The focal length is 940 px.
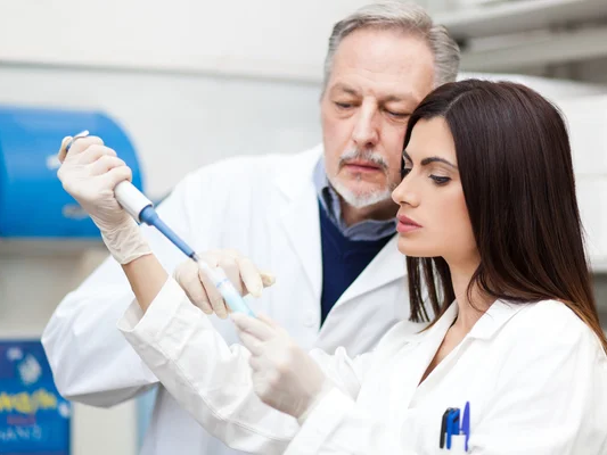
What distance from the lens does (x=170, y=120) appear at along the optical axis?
2.70m

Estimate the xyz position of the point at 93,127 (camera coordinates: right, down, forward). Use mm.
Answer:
(-527, -250, 2364)

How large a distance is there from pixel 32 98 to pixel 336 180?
1.23 meters

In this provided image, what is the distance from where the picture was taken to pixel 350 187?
1.55m

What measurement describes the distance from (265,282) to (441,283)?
1.09ft

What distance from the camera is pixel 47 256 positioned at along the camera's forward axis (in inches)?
99.4

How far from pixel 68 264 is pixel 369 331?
121 cm

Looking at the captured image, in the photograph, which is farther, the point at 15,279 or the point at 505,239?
the point at 15,279

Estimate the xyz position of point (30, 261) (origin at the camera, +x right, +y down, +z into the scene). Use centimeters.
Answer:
(-73, 9, 251)

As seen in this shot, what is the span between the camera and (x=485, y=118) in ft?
4.12

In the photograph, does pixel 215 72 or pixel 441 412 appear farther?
pixel 215 72

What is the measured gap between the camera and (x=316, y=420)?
1.09 meters

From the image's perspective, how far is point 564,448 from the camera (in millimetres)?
1106

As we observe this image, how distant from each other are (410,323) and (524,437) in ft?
1.27

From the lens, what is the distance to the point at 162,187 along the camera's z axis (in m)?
2.70

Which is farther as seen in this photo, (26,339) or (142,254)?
(26,339)

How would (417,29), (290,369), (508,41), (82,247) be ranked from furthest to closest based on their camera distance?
(508,41) > (82,247) > (417,29) > (290,369)

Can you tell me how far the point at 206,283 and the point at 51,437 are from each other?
1.44 meters

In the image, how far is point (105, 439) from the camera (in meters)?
2.49

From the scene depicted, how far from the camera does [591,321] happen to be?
1.23 metres

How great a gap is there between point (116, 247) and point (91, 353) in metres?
0.31

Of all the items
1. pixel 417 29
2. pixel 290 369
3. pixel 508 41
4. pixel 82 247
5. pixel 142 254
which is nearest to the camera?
pixel 290 369

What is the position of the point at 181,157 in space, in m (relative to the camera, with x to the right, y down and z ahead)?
(-0.35, -0.20, 2.71)
